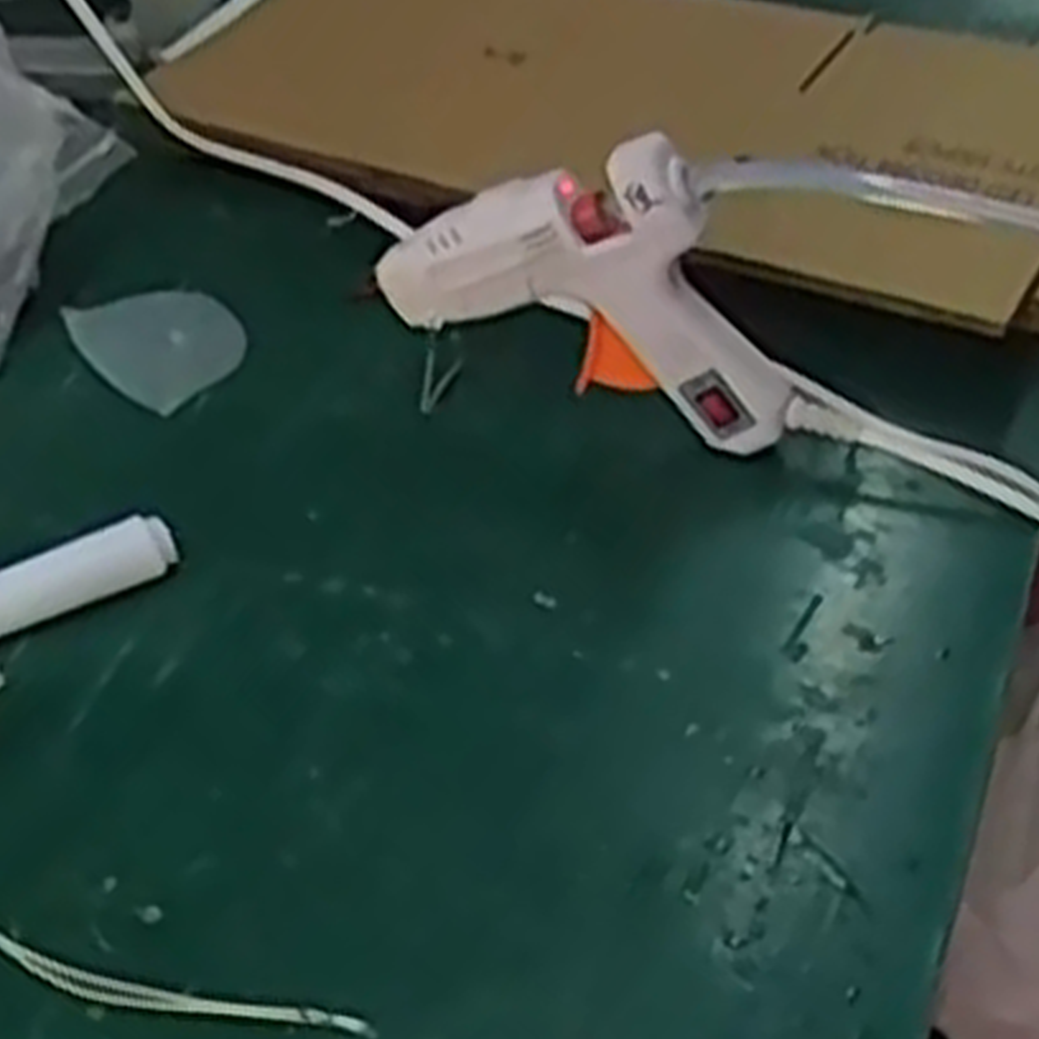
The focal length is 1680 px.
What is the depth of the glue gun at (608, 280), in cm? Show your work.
Endpoints: (613, 150), (756, 454)
Physical span ≈ 11.4 cm
Span in pixels = √((756 - 613)² + (454 - 150)²) = 336 px
Distance = focal length · physical span / span in pixels = 1680 · 11.4 / 336 = 57.0 cm
